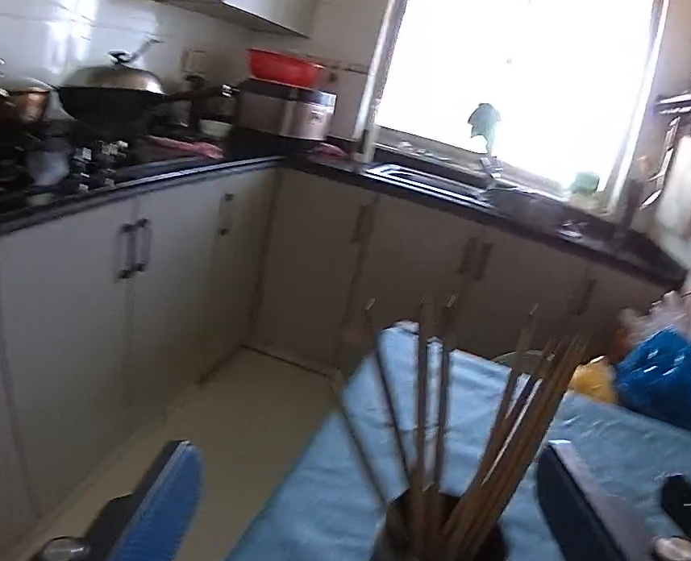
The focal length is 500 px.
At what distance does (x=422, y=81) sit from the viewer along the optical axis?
2.07 metres

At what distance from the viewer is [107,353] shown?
1.05 m

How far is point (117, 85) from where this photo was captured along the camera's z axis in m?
1.04

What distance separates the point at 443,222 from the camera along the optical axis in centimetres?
156.8

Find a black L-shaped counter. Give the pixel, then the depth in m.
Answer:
(181, 178), 1.133 m

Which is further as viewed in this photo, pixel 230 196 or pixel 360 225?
pixel 360 225

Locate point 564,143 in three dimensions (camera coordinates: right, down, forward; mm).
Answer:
(932, -605, 1929)

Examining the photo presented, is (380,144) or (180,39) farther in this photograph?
(380,144)

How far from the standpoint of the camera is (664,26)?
1.55m

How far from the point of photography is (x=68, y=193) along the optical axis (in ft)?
2.67

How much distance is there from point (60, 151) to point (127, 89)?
0.22 meters

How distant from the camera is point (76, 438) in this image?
1.00 meters

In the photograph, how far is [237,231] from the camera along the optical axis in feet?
5.02

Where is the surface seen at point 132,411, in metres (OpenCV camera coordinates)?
(-0.581, 0.346, 1.225)

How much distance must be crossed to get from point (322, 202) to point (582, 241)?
2.867ft

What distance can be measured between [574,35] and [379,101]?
3.037 ft

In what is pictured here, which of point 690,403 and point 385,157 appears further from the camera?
point 385,157

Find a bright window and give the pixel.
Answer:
(520, 41)

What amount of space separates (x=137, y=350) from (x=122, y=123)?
22.83 inches
